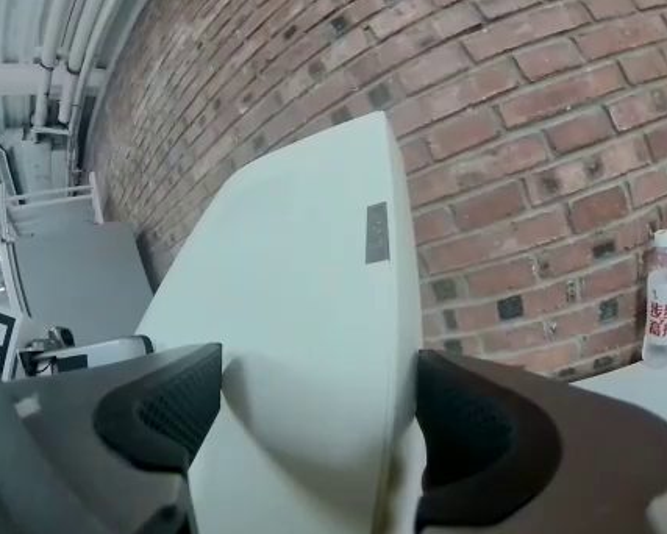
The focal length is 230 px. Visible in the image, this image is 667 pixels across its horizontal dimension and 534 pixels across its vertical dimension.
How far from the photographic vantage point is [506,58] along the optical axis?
229 mm

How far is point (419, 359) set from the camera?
87 millimetres

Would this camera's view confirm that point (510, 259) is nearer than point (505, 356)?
Yes

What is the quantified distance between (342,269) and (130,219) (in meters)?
1.39

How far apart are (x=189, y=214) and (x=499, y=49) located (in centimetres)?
86.9

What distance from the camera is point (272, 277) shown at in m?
0.11

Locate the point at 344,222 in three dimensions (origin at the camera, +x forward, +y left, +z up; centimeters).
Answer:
(11.0, -0.5, 2.1)

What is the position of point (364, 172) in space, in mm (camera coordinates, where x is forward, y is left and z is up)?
(118, -17, 50)

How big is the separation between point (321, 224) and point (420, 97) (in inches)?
13.67

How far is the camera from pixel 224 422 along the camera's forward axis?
0.284 feet

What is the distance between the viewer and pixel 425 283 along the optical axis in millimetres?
409

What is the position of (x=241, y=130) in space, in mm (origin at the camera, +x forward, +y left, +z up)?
(482, 220, 326)

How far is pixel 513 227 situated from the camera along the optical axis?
31.6cm

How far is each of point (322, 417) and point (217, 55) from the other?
2.548 feet

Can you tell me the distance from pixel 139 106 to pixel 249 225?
1.16m

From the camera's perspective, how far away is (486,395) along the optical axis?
0.177 ft

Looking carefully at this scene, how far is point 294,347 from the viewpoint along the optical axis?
0.304 ft

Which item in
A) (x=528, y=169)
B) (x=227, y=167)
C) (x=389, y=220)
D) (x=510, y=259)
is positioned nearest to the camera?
(x=389, y=220)

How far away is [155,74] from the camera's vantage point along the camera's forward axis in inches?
22.94

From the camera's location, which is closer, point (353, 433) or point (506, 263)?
point (353, 433)

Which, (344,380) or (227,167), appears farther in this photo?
(227,167)

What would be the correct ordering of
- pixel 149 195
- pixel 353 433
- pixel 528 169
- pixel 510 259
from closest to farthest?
1. pixel 353 433
2. pixel 528 169
3. pixel 510 259
4. pixel 149 195

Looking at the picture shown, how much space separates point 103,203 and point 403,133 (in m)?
1.96
